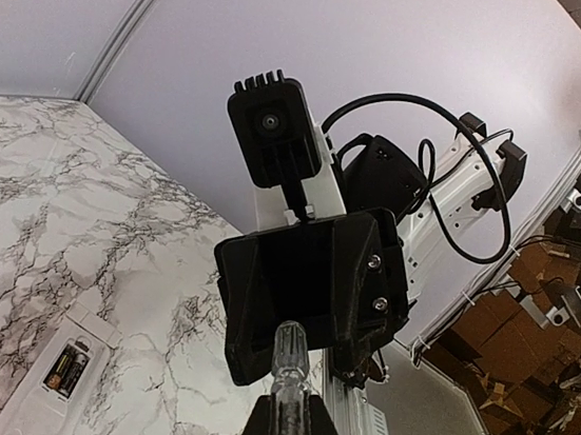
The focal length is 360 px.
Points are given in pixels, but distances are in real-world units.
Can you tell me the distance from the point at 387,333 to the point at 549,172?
77.7 cm

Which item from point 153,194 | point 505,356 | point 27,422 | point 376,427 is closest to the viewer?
point 27,422

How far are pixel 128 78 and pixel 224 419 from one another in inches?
29.17

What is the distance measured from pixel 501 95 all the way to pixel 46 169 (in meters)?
0.866

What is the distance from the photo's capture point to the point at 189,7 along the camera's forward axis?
684 mm

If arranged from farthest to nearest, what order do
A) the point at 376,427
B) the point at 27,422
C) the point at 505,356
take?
the point at 505,356, the point at 376,427, the point at 27,422

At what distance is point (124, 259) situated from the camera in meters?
0.397

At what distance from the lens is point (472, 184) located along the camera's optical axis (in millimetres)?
342

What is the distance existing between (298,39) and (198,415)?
68.8 centimetres

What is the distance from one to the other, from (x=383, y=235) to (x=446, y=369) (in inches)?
87.30

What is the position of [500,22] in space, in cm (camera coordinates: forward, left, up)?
(62.6, -47.3, 44.2)

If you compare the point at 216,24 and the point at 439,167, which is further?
the point at 216,24

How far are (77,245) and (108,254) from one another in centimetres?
4.0

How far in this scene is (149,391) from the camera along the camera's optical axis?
26.9cm

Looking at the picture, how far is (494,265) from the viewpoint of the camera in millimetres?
730

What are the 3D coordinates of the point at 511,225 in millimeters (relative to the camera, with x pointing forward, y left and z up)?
(720, -514, -17)

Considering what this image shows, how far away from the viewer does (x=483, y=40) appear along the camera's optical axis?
641 millimetres

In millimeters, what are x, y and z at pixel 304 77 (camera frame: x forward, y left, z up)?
(698, -29, 289)

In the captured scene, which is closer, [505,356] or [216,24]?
[216,24]

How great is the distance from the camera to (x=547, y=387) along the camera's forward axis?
7.142ft

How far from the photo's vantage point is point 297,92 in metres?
0.155

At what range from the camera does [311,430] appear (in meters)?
0.071

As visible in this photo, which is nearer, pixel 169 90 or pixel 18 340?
pixel 18 340
